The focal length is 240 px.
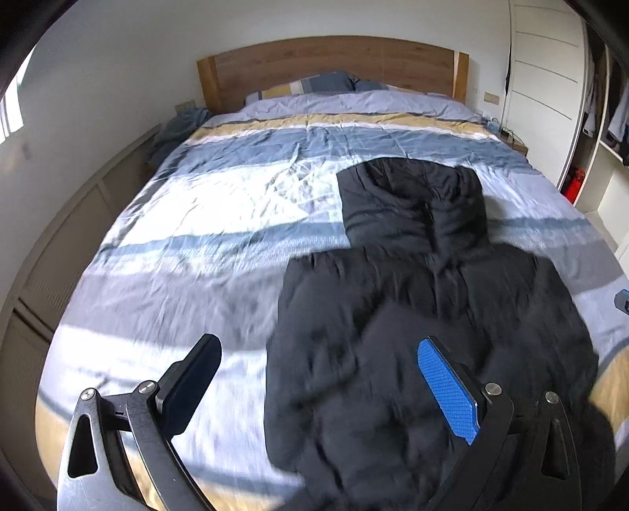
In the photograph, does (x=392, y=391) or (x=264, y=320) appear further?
(x=264, y=320)

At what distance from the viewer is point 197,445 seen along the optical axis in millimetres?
212

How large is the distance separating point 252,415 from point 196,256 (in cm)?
31.6

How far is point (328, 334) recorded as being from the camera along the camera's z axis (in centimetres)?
22.4

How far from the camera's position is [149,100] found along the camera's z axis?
3.583 feet

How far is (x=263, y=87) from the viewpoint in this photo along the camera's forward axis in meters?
1.213

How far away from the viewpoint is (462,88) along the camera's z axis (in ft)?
3.764

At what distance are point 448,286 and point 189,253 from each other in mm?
467

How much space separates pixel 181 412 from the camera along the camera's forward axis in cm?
6.4

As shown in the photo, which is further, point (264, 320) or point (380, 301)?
point (264, 320)

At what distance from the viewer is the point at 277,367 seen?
22.7 cm

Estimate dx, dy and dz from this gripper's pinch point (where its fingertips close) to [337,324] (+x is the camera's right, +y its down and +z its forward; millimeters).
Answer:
(17, 21, 98)

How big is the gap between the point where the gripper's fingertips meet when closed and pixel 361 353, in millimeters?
96

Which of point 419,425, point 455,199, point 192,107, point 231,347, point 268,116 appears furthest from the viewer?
point 192,107

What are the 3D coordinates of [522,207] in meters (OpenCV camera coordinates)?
(0.569, -0.168, 0.485)

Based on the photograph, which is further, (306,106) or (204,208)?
(306,106)

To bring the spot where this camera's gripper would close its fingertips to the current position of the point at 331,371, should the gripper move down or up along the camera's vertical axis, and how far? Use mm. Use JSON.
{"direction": "down", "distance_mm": 58}

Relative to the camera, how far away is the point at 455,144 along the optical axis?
0.779 meters

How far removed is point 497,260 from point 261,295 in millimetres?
385

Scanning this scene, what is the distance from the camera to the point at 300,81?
117.1 centimetres

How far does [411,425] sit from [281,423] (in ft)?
0.390

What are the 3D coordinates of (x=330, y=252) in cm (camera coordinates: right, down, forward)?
(1.6, -2.0, 34.2)

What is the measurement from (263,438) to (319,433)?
9.8 cm

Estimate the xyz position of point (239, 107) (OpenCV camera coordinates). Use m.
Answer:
(-0.535, -1.066, 1.300)

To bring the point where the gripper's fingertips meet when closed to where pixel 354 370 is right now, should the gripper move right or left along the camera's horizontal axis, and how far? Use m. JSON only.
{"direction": "right", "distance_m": 0.031}

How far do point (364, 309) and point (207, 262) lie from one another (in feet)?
1.037

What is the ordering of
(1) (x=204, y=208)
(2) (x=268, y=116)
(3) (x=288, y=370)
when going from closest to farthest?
(3) (x=288, y=370) → (1) (x=204, y=208) → (2) (x=268, y=116)
